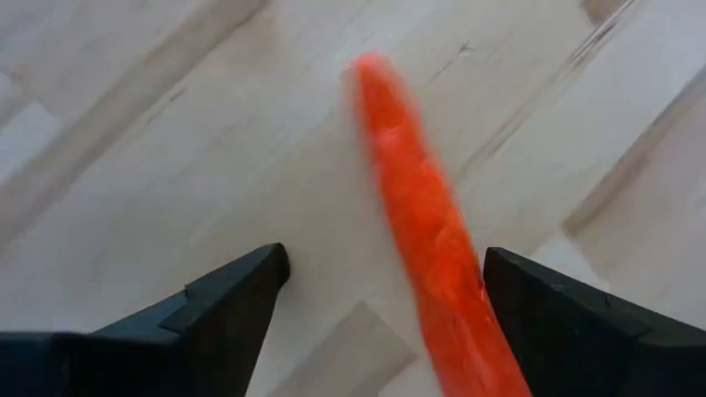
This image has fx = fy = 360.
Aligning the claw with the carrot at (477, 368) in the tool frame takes 0.027 meters right and 0.029 meters down.
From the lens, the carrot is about 0.108 meters away.
